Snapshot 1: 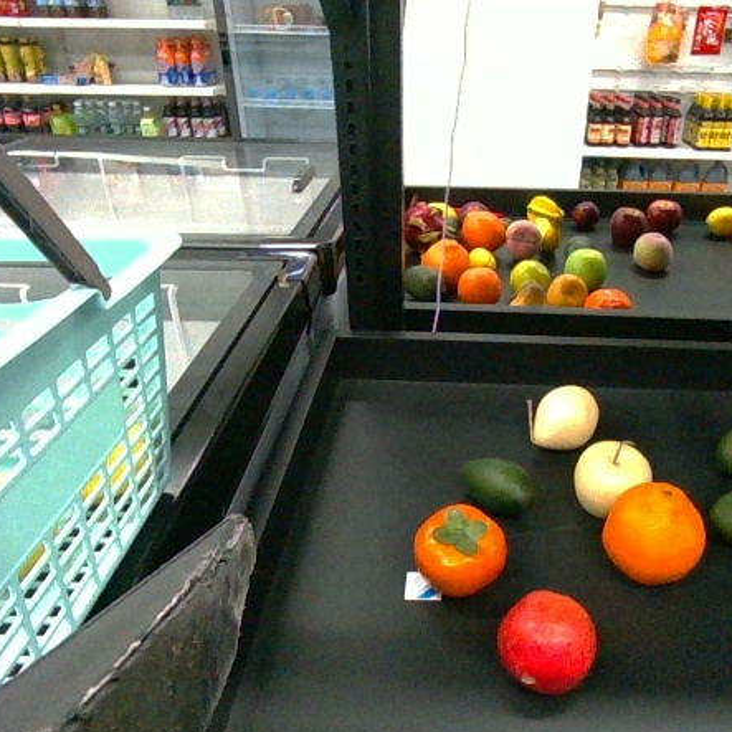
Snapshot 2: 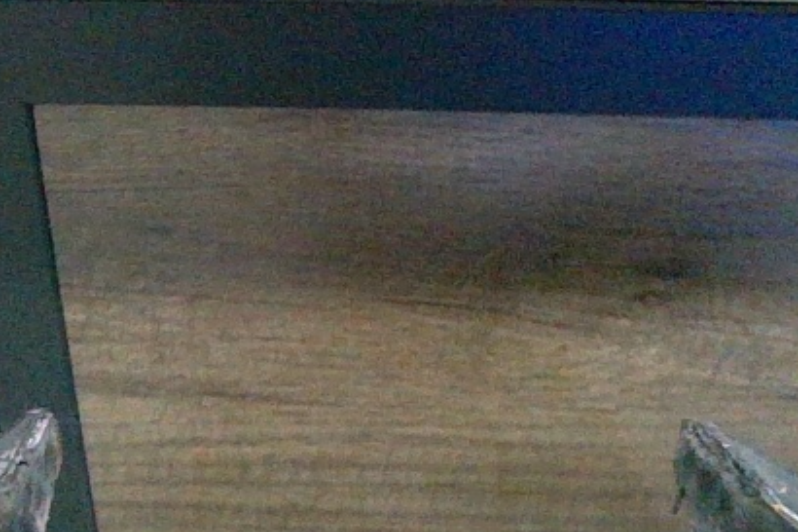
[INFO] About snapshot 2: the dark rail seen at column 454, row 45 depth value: 18.0cm.
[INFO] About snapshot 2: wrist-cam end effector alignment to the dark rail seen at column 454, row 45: Right 2.8cm, then up 2.6cm.
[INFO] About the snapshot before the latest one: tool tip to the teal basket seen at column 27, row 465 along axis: 17.8cm.
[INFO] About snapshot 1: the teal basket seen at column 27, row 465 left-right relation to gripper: Left.
